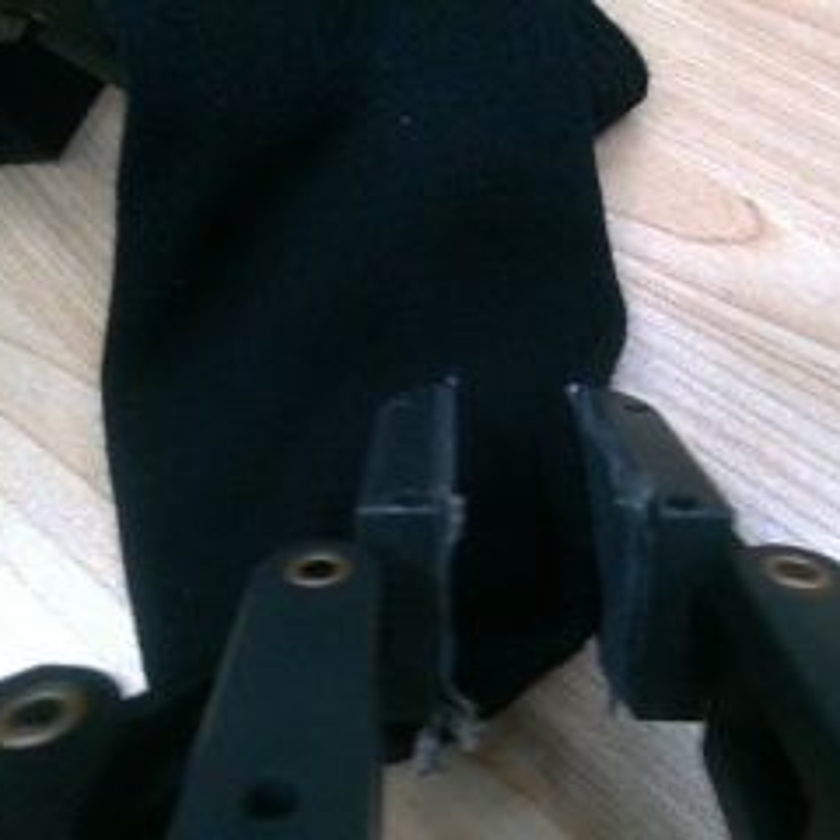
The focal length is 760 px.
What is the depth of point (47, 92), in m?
0.140
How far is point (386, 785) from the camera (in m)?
0.089
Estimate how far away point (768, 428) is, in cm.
11.5
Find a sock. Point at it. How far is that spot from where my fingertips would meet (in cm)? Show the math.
Where the fingertips would meet: pixel (495, 478), depth ≈ 11.2 cm
Sock: pixel (362, 236), depth ≈ 10.2 cm
Ahead = object depth - fingertip depth = 10.2 - 11.2 = -1.0 cm
Right of the fingertips ≈ -1.9 cm
Down from the fingertips ≈ -3.3 cm
Distance = sqrt(ahead^2 + right^2 + down^2) = sqrt((-1.0)^2 + (-1.9)^2 + (-3.3)^2) = 3.9 cm
